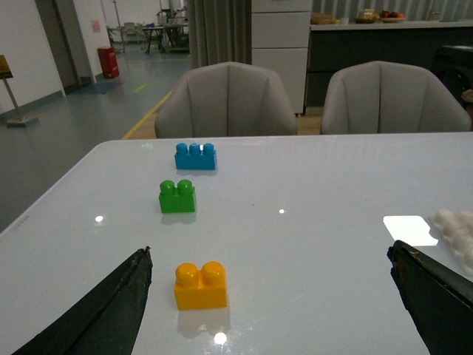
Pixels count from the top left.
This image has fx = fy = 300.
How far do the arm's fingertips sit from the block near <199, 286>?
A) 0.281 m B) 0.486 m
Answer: A
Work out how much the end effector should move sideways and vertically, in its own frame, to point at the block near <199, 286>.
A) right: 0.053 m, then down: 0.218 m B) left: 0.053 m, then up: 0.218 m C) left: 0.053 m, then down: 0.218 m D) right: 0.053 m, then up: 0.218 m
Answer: C
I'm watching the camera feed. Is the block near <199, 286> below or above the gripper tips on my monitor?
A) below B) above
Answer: A
